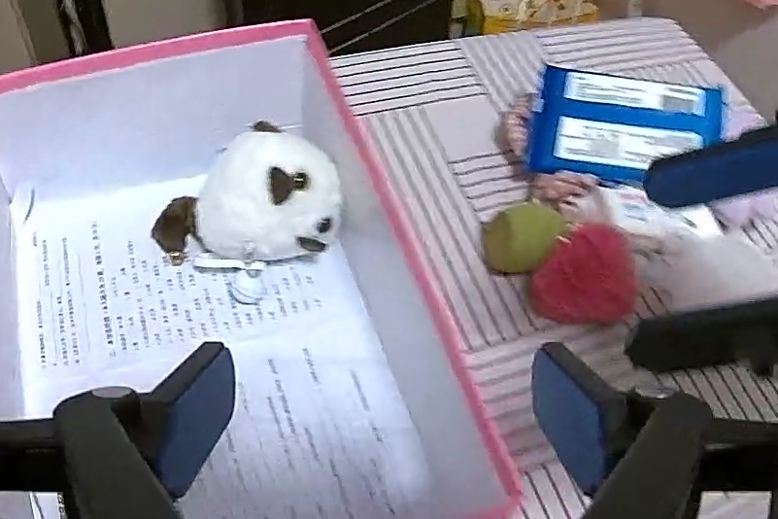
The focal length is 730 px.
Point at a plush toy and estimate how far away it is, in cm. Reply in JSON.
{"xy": [268, 199], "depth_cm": 36.9}
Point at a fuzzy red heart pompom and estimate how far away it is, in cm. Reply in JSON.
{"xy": [587, 283], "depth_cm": 38.8}
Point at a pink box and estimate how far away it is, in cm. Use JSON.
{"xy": [359, 440], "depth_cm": 34.7}
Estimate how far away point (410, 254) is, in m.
0.309
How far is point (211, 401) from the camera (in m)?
0.133
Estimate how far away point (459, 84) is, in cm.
54.1
